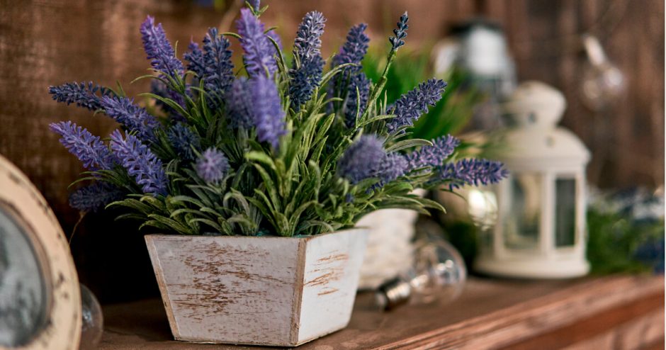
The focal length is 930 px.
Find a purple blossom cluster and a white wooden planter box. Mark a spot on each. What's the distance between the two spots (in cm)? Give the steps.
Purple blossom cluster: at (352, 75), depth ≈ 75.8 cm
White wooden planter box: at (258, 286), depth ≈ 71.9 cm
Difference across the image ≈ 18.2 cm
Depth difference = 75.8 − 71.9 = 3.9 cm
Distance = √(difference across the image² + depth difference²) = √(18.2² + 3.9²) = 18.6 cm
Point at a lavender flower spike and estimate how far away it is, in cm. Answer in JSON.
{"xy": [307, 59], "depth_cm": 70.8}
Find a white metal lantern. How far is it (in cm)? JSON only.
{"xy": [539, 192], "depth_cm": 104.5}
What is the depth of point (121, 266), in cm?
90.0
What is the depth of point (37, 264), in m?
0.648
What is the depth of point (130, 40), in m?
0.910
